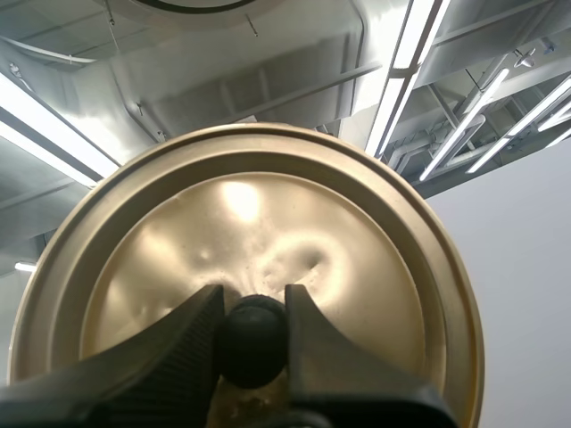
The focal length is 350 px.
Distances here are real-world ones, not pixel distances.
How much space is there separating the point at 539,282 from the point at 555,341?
0.052 m

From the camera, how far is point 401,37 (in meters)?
1.285

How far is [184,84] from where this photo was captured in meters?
1.500

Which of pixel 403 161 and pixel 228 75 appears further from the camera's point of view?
pixel 403 161

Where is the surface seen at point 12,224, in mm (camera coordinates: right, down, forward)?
(-1713, 68, 2101)

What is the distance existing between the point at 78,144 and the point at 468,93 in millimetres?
2399

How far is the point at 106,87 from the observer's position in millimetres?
1489

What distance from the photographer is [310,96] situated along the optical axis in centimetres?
174.3

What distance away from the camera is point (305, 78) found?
1.625 m

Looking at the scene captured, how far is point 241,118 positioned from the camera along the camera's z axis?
5.747ft

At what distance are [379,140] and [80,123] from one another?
1.547 metres

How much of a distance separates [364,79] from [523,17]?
74.4 centimetres

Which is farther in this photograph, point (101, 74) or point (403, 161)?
point (403, 161)

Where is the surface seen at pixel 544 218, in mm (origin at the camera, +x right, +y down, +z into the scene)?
(251, 6, 341)

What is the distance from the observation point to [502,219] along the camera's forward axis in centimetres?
35.2

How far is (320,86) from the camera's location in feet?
5.580

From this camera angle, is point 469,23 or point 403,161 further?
point 403,161
